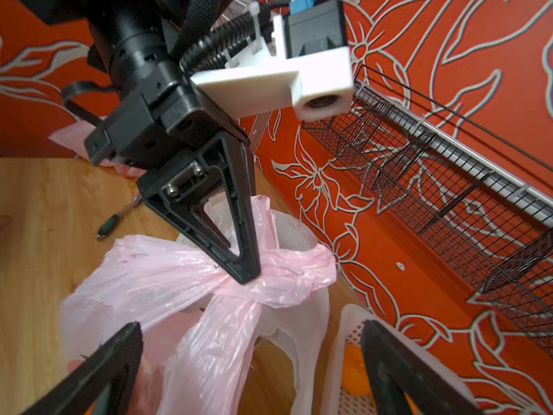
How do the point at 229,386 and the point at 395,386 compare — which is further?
the point at 229,386

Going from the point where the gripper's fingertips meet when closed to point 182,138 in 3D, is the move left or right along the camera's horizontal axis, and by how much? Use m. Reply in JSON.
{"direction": "left", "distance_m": 0.044}

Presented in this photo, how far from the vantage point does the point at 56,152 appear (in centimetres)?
54.6

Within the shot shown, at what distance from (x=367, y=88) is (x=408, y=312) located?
20.40 inches

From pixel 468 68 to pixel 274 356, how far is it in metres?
0.626

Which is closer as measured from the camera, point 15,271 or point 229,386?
point 229,386

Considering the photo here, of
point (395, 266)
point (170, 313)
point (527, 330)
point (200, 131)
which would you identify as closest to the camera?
point (200, 131)

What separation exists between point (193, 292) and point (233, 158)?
0.092 metres

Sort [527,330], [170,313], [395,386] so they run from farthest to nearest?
[527,330] > [170,313] > [395,386]

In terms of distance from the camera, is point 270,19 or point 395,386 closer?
point 395,386

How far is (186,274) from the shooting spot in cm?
16.4

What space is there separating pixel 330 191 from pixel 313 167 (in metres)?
0.092

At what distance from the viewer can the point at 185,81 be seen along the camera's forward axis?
121mm

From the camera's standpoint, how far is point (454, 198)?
0.517 m

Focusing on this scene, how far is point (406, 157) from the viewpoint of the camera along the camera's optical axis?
566mm

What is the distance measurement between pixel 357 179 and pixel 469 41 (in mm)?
323

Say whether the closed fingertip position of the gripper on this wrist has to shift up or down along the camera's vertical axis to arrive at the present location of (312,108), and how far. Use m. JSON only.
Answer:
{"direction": "up", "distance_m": 0.107}

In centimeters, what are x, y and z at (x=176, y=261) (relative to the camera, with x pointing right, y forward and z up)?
(-7.6, 16.9, -3.8)

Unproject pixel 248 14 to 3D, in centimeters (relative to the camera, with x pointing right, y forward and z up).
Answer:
(-1.7, 13.9, 11.0)

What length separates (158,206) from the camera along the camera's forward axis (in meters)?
0.152

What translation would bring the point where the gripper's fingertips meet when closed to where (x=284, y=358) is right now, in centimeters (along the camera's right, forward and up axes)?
(2.3, 36.3, -22.2)

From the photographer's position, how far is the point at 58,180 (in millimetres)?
478

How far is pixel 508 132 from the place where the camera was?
1.473 feet

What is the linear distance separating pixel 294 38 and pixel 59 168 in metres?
0.640

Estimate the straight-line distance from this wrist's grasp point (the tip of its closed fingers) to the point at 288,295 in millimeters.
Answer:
54

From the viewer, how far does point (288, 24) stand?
0.138 metres

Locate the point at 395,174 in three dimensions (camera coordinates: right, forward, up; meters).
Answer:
(0.281, 0.589, 0.074)
